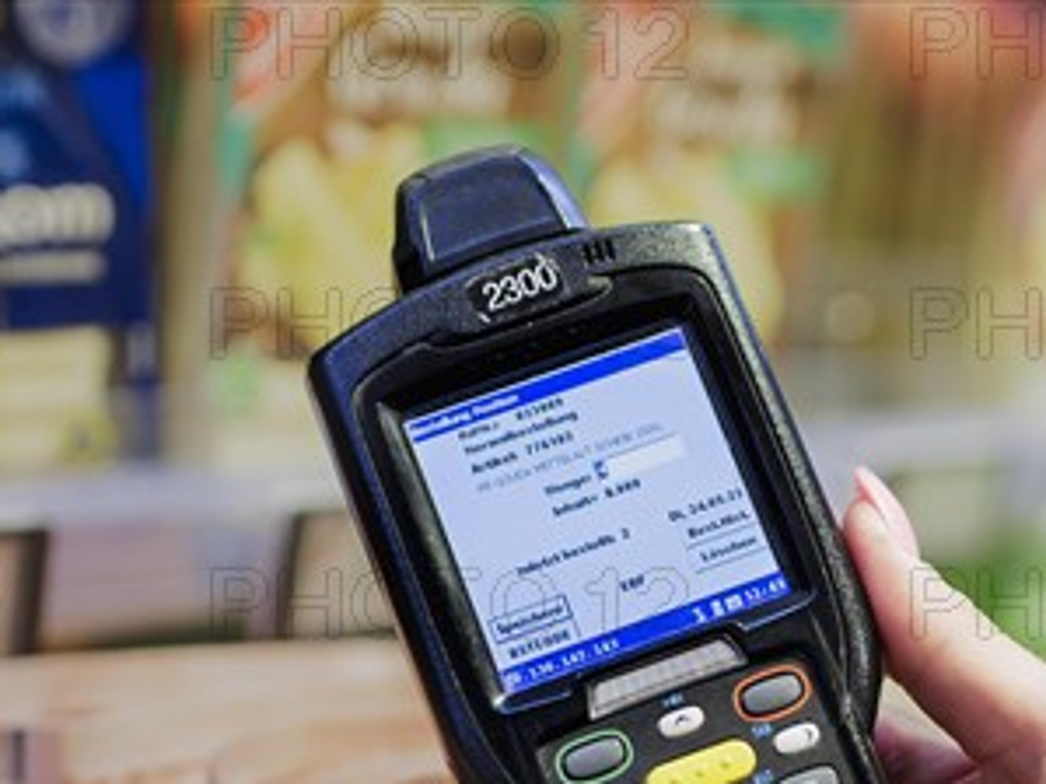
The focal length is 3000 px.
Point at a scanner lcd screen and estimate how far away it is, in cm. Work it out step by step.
Location: (596, 509)
Opposite edges: (425, 481), (767, 537)
Span in the image = √((767 − 425)² + (537 − 481)²) = 347 px
Actual span ≈ 6.3 cm
Depth = focal length × actual span / span in the image = 3000 × 6.3 / 347 = 54.5 cm
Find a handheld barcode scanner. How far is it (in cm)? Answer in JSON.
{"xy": [669, 705], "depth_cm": 54.6}
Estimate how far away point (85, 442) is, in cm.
66.0
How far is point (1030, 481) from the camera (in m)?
0.816
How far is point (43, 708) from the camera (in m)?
0.608
